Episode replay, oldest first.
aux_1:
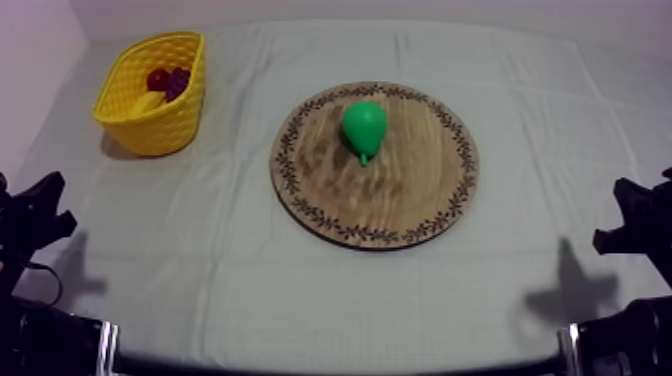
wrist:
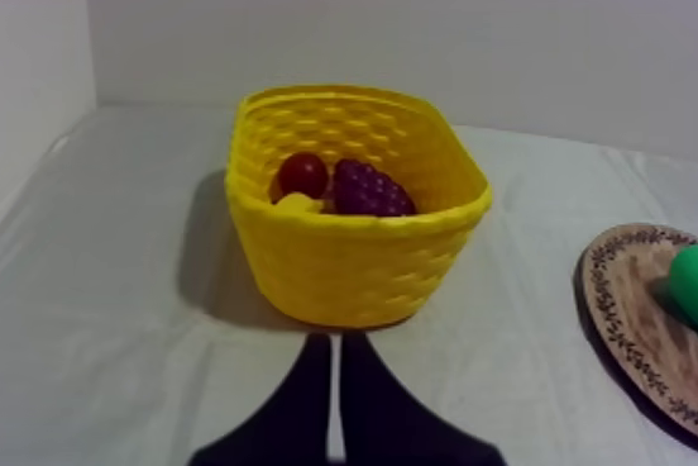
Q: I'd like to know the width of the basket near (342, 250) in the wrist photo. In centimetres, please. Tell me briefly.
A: About 17.6cm.
